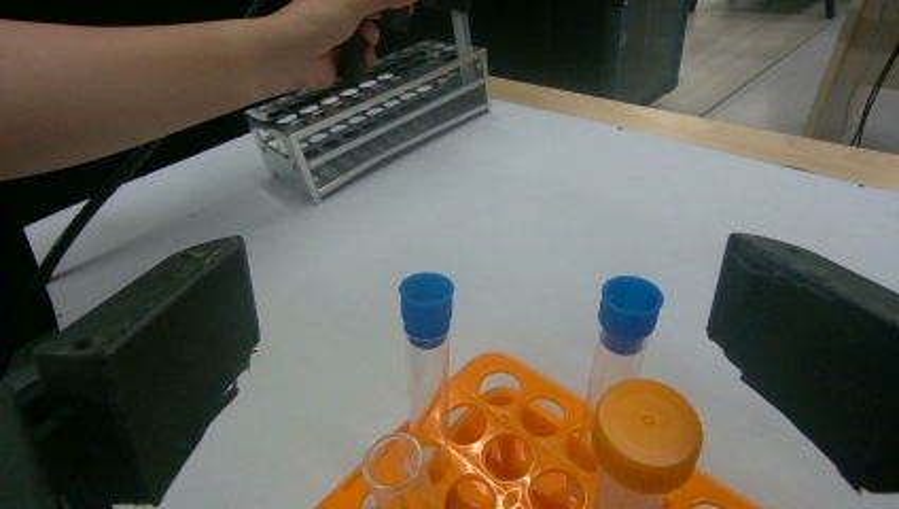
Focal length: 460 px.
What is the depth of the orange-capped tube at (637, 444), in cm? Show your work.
Actual span ≈ 2.0 cm
Edges: (594, 444), (700, 444)
Span in pixels = 700 − 594 = 106 px
Distance = focal length × actual span / span in pixels = 460 × 2.0 / 106 = 8.7 cm
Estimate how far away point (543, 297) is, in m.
0.30
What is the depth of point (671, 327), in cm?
27.0
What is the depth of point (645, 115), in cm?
52.8
